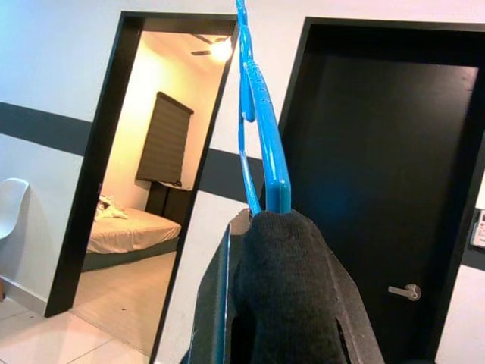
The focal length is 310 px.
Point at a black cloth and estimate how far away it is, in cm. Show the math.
Location: (283, 295)
Edge pixels: (233, 287), (333, 287)
Size in pixels = 333 − 233 = 100 px
Real size ≈ 2.2 cm
Distance from the camera = focal length × real size / size in pixels = 310 × 2.2 / 100 = 6.8 cm
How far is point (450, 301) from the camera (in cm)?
108.3
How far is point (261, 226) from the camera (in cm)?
7.5
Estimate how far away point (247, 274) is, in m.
0.07
